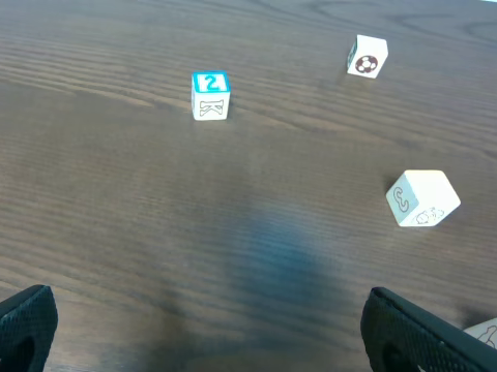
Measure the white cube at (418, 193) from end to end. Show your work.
Actual size ≈ 4.4 cm
Opposite edges: (406, 172), (436, 224)
Size in pixels = sqrt((436 - 406)^2 + (224 - 172)^2) = 60 px
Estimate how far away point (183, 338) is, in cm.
19.4
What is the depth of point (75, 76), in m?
0.330
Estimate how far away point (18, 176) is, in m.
0.255
